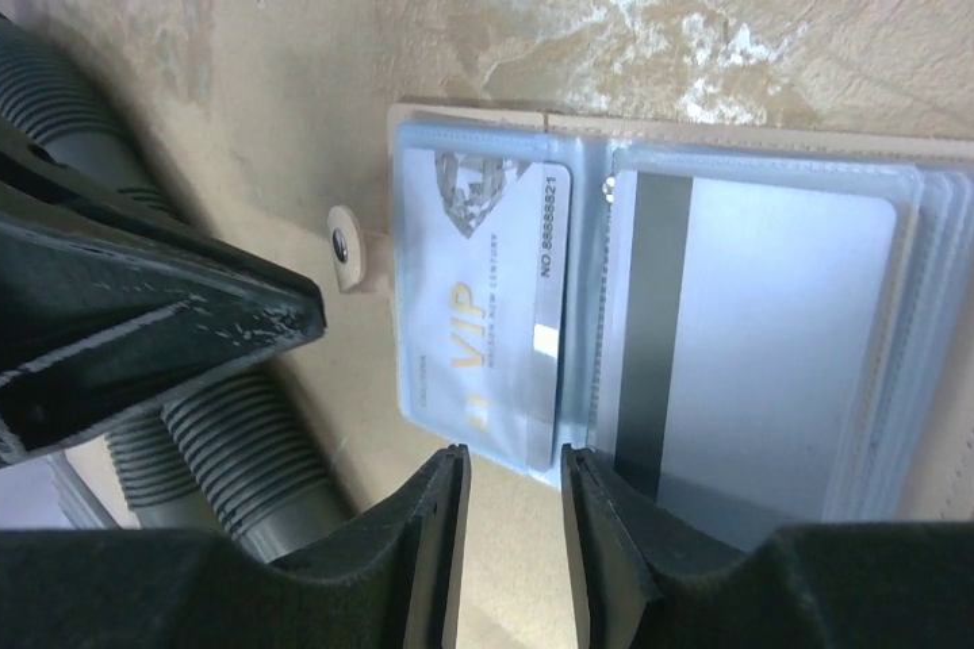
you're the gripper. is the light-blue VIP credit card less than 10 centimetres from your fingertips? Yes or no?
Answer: yes
